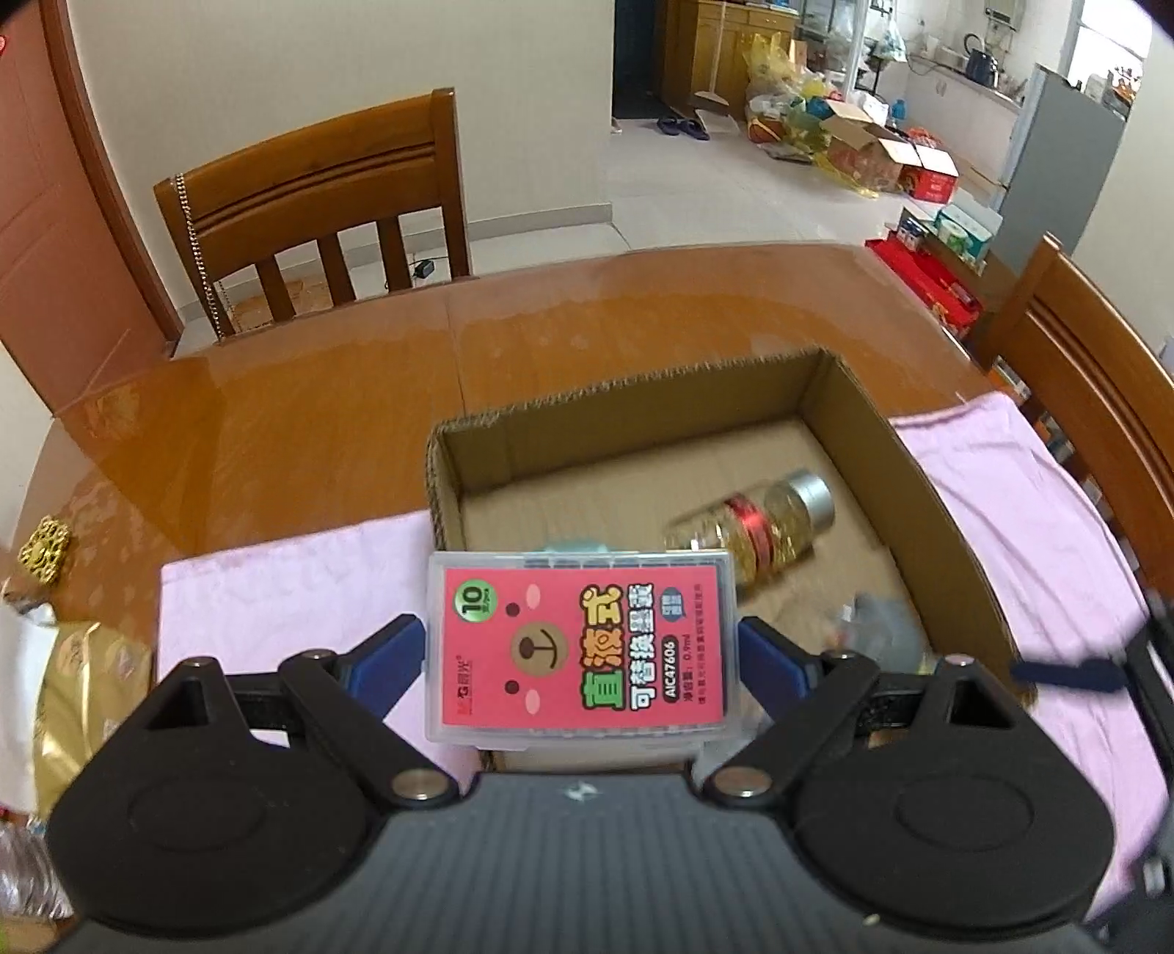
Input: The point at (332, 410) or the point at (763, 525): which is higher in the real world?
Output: point at (763, 525)
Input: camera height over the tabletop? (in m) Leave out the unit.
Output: 0.284
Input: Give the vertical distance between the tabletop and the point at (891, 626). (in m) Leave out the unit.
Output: 0.059
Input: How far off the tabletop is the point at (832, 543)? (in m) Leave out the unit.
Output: 0.015
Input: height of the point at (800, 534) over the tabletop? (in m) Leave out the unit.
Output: 0.048
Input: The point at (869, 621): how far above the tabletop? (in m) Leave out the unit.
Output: 0.057
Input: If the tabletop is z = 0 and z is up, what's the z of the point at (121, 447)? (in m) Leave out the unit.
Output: 0.000
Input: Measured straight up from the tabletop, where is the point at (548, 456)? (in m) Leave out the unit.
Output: 0.030
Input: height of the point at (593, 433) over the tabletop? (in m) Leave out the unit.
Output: 0.040
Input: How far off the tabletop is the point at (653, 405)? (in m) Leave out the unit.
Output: 0.052
